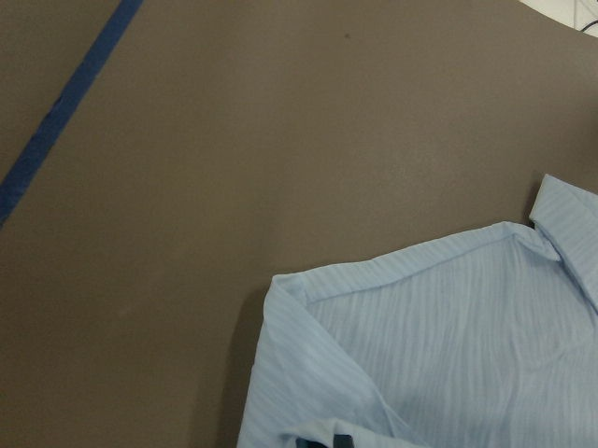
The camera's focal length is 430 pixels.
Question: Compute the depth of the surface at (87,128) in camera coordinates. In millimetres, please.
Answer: Around 210 millimetres.

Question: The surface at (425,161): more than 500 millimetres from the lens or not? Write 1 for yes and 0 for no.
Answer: 0

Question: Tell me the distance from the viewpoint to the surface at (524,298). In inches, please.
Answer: Estimated at 10 inches.

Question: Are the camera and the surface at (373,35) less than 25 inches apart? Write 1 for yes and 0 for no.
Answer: 1

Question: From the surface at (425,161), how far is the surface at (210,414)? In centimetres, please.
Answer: About 19 centimetres, straight-line.

